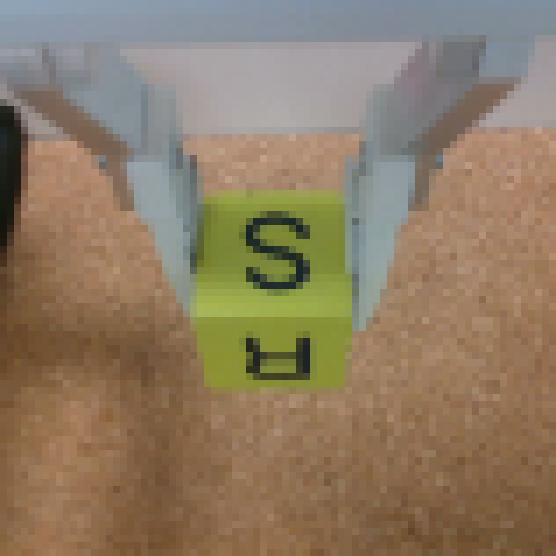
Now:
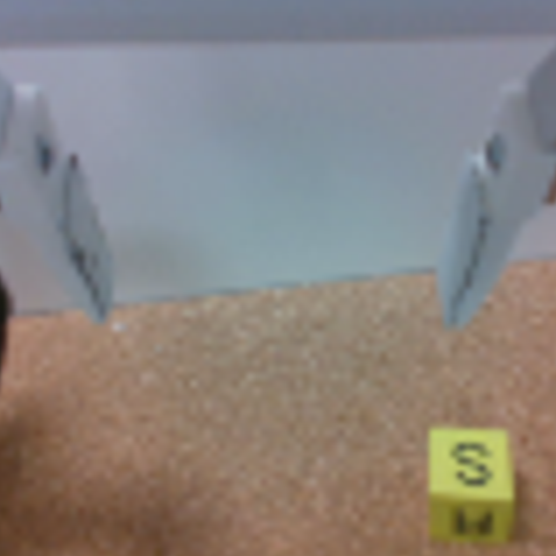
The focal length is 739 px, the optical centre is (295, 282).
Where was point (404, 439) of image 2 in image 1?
hidden
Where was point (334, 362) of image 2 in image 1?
hidden
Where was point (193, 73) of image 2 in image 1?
out of view
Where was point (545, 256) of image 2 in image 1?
[526, 124]
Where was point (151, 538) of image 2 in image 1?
[137, 360]
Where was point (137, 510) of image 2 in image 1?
[124, 335]
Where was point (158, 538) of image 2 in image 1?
[143, 361]
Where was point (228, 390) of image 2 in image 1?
hidden
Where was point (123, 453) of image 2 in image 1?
[110, 283]
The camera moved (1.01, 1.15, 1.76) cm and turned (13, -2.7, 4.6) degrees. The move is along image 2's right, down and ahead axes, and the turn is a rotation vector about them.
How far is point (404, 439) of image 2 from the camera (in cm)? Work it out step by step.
Match in image 1: hidden, so can't triangulate
Depth ≈ 36.7 cm
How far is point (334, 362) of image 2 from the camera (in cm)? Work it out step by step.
Match in image 1: hidden, so can't triangulate
Depth ≈ 40.9 cm
